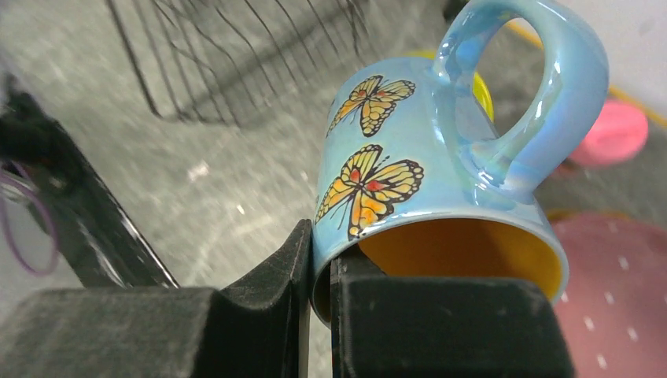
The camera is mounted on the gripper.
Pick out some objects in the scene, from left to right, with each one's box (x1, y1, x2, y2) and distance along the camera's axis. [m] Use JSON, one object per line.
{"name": "black wire rack", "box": [106, 0, 372, 125], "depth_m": 0.469}
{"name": "pink plastic object", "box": [554, 213, 667, 378], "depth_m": 0.301}
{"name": "pink plastic object", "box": [569, 100, 649, 167], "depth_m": 0.222}

